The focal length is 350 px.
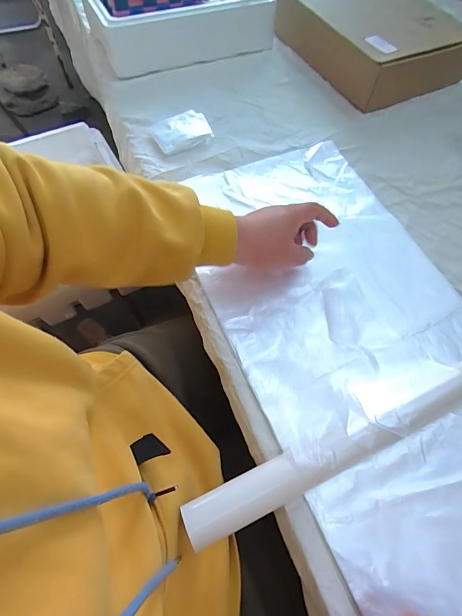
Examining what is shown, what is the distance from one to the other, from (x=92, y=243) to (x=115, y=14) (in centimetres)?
53.7

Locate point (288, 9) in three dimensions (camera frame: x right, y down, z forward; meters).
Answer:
(0.103, -0.527, 0.628)

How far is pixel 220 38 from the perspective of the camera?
2.190 feet

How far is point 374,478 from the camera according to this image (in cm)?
34.0

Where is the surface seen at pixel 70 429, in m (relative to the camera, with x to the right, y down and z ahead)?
(-0.101, 0.076, 0.220)

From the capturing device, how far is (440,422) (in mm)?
364

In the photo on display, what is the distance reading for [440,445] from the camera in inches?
13.90

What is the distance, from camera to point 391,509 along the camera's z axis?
328 millimetres

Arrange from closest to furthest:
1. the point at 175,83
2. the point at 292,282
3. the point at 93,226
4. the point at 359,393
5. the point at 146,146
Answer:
the point at 93,226 < the point at 359,393 < the point at 292,282 < the point at 146,146 < the point at 175,83

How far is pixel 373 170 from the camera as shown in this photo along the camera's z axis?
0.553 meters

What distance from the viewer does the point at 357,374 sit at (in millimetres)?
383

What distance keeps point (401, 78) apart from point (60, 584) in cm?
76.1

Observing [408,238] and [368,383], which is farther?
[408,238]

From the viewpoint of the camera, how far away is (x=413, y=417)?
13.17 inches

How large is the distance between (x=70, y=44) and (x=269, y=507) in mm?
1904

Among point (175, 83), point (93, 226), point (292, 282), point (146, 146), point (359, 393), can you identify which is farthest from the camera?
point (175, 83)

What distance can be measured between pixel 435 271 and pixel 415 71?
36.8cm

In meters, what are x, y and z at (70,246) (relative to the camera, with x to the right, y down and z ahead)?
(-0.137, -0.052, 0.307)

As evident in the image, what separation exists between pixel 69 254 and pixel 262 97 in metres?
0.508

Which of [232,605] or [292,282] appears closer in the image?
[232,605]

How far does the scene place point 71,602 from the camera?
6.88 inches

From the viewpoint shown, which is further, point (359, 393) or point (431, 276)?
point (431, 276)

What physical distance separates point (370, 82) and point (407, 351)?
459 mm
